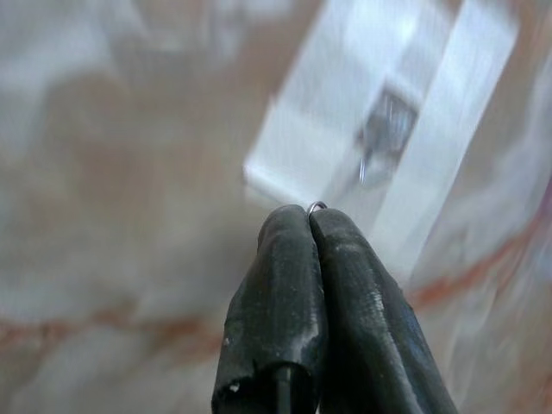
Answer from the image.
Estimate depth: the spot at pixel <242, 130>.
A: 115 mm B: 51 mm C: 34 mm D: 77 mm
A
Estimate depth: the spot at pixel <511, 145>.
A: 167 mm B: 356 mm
A
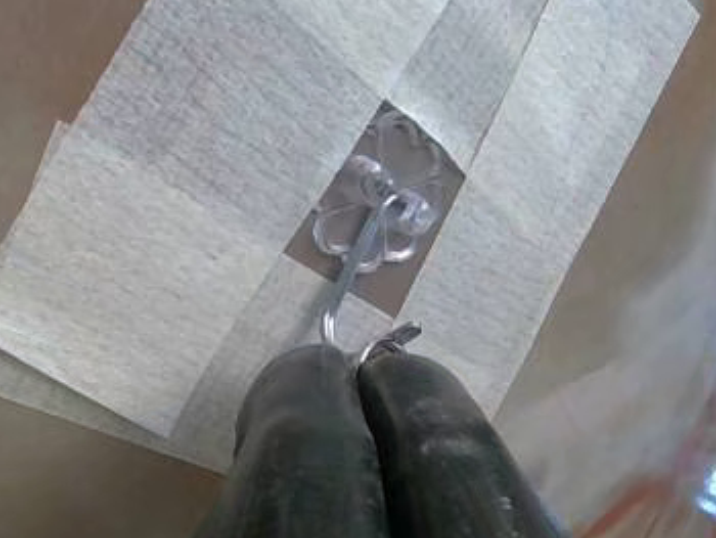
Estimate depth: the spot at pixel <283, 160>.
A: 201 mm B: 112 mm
B
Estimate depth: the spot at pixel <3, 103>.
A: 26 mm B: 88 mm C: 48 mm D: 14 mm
B
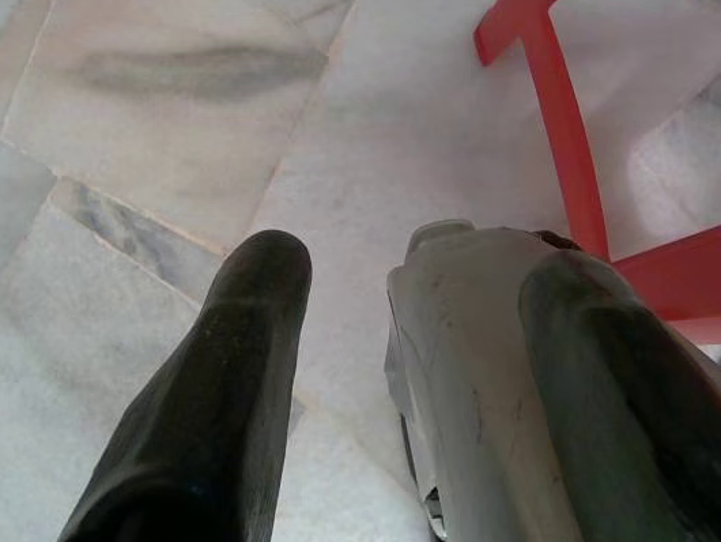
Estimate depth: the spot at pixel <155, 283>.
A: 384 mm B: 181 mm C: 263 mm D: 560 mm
D
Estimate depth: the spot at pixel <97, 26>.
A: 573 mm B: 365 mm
A
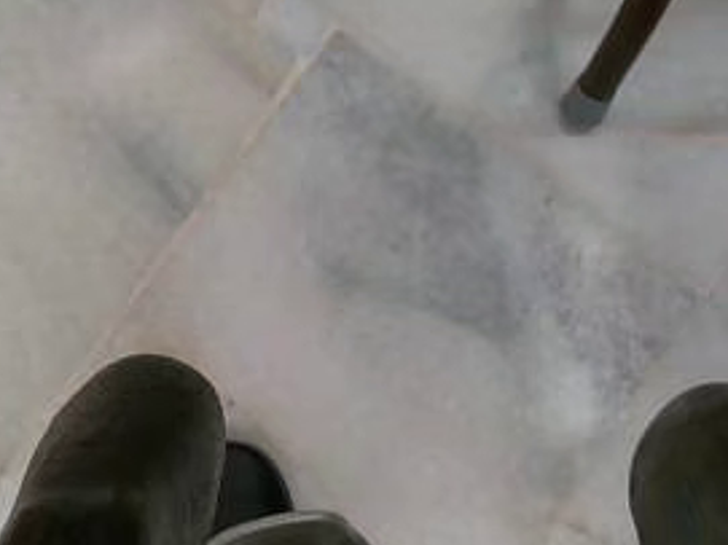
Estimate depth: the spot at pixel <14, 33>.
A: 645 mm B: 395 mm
A
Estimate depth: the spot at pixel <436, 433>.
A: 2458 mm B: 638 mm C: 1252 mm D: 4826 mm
B
